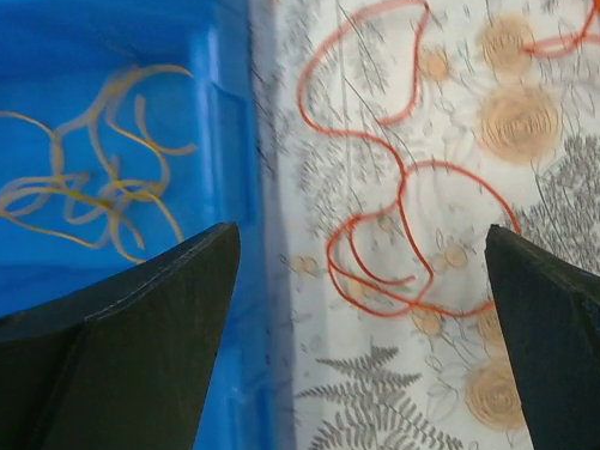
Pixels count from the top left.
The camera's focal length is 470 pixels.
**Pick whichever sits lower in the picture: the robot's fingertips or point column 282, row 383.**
point column 282, row 383

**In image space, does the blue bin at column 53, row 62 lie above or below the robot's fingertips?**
above

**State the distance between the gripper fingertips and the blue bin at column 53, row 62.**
23.8 cm

